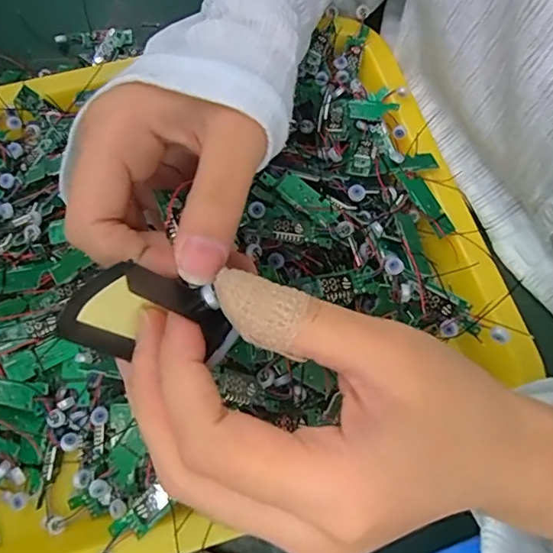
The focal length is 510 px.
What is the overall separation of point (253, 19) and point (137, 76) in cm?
6.3

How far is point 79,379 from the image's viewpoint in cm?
24.1

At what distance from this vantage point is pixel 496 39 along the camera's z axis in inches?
9.65

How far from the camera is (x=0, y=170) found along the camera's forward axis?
263 millimetres

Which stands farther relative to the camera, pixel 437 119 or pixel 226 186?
pixel 437 119

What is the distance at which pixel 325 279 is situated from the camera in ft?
0.810

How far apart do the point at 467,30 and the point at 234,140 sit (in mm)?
170

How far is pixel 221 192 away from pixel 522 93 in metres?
0.163

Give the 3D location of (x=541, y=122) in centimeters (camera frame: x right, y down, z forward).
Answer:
(11.8, -7.0, 23.2)

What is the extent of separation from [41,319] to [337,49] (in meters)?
0.234

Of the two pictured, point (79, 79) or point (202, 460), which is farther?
point (79, 79)

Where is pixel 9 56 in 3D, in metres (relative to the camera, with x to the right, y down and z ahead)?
(-0.183, -0.151, 0.325)

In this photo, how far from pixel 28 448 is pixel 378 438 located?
0.610ft

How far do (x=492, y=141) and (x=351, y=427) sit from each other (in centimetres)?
19.5

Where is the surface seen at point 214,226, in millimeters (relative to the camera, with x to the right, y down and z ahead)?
(-19, -15, 151)

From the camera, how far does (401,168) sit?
281 millimetres

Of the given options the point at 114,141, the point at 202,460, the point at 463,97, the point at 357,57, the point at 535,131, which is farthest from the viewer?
the point at 357,57

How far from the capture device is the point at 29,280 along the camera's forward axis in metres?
0.245

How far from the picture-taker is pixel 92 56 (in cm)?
32.9

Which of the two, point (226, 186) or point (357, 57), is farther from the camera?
point (357, 57)

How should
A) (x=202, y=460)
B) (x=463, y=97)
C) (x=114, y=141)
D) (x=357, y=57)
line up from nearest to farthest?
(x=202, y=460)
(x=114, y=141)
(x=463, y=97)
(x=357, y=57)

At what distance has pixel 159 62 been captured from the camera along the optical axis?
160 millimetres

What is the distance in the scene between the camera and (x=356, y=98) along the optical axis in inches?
11.86
